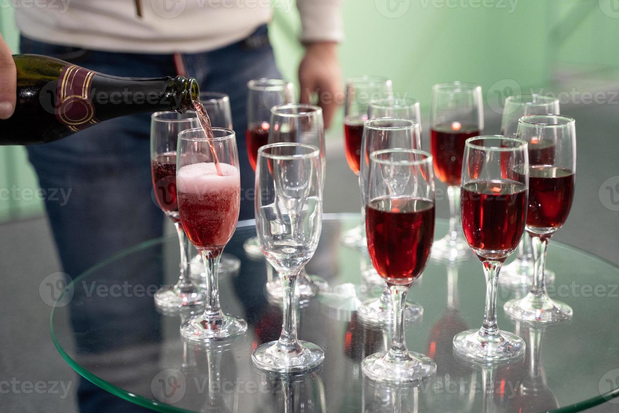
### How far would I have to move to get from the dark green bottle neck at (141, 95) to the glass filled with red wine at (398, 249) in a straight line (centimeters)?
about 30.5cm

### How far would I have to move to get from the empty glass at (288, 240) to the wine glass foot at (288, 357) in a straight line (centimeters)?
about 9.9cm

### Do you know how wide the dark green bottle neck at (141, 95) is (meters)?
about 0.030m

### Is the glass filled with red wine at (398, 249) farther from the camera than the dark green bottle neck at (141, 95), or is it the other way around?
the dark green bottle neck

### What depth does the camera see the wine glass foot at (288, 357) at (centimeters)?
about 91.6cm

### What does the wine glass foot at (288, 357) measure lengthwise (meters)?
about 0.059m

